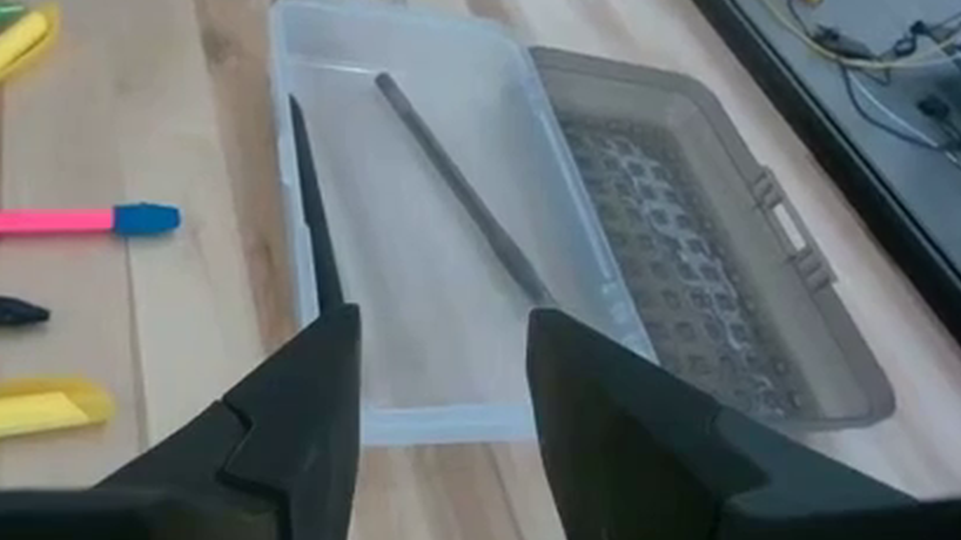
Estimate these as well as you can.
forward reach from fingertips to the box @ [421, 285] ... 19 cm
